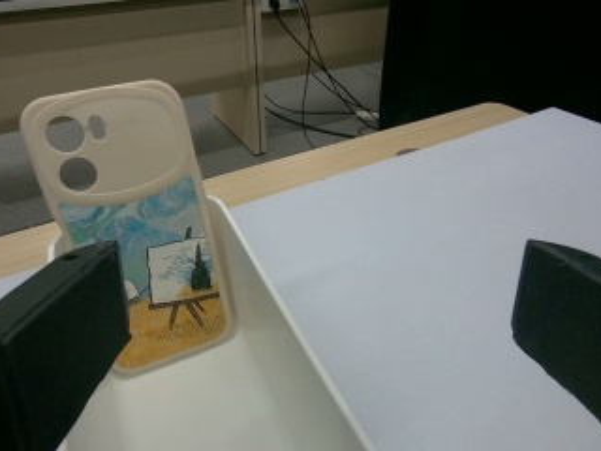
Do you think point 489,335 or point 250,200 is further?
point 250,200

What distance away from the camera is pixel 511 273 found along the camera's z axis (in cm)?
33.8

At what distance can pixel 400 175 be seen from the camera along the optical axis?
45.8cm

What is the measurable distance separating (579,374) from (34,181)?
2040 millimetres

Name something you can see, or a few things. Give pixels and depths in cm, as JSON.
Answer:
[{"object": "bin floor", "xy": [228, 414], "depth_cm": 23.8}]

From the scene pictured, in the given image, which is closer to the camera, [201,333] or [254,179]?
[201,333]

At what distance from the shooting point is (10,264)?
364mm

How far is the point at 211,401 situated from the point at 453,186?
1.075 ft

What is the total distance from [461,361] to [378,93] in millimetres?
2346

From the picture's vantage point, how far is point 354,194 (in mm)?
429

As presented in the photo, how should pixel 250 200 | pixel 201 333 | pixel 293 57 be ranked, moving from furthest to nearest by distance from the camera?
pixel 293 57, pixel 250 200, pixel 201 333

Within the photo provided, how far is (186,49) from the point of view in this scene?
1.491 metres

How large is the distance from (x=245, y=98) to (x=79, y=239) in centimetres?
166.0

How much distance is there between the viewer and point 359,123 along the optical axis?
210.5 cm

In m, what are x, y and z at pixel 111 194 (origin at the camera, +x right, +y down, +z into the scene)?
(-0.103, -0.017, 0.217)

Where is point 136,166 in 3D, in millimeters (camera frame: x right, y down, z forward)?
(-90, -32, 218)

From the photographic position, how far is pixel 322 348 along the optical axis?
0.278 meters

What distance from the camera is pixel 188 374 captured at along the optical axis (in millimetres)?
259
